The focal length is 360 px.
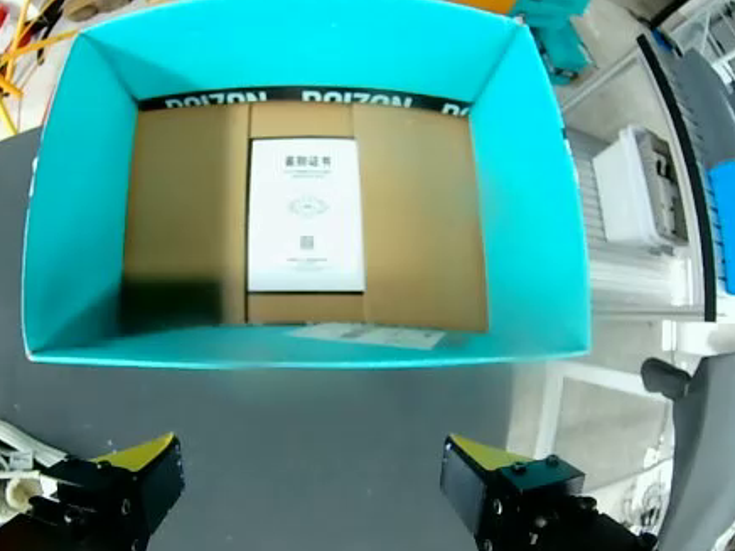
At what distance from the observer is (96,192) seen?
0.257 m

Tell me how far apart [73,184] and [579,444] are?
2.777 feet

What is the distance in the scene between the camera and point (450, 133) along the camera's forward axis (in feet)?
1.250

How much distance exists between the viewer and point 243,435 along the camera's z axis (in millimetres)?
318

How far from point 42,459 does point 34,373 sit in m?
0.111

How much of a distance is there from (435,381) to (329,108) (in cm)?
31.2

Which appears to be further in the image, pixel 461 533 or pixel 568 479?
pixel 461 533

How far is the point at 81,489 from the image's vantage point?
0.048m

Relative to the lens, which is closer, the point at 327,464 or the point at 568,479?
the point at 568,479

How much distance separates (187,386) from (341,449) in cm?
17.0

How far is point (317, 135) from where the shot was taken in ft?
1.180

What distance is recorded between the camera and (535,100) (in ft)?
0.863

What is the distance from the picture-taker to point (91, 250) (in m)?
0.250

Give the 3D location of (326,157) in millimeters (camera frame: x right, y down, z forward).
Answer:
(-40, -124, 359)

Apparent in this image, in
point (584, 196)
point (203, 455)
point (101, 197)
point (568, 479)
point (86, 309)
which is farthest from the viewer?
point (584, 196)

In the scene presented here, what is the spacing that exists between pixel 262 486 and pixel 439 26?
1.570ft

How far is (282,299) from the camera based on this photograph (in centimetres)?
33.8

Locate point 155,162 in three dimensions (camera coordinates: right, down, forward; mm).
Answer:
(-224, -131, 328)

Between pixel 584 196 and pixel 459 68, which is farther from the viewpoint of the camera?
pixel 584 196

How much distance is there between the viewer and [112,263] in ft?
0.945

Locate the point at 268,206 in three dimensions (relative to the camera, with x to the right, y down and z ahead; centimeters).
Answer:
(-9.7, -7.1, 34.6)

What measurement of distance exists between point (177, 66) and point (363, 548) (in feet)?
1.830

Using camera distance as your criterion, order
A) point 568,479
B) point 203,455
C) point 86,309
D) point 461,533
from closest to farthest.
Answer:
1. point 568,479
2. point 86,309
3. point 203,455
4. point 461,533
